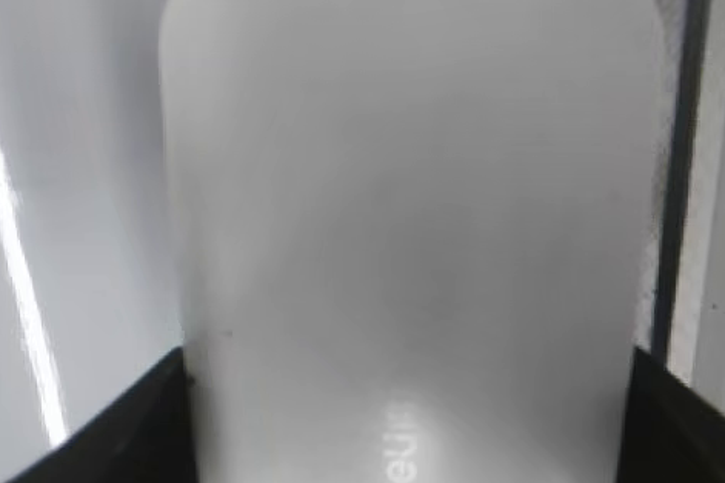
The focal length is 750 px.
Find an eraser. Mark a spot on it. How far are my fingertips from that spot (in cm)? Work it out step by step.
Where the fingertips would meet: pixel (401, 394), depth: about 12.1 cm
Eraser: pixel (413, 249), depth: about 9.5 cm
Ahead = object depth - fingertip depth = 9.5 - 12.1 = -2.6 cm
Right of the fingertips: about 0.2 cm
Down from the fingertips: about -2.4 cm
Straight-line distance = sqrt(ahead^2 + right^2 + down^2) = sqrt((-2.6)^2 + 0.2^2 + (-2.4)^2) = 3.5 cm
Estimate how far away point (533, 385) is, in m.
0.100
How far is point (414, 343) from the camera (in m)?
0.099
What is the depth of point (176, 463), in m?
0.100
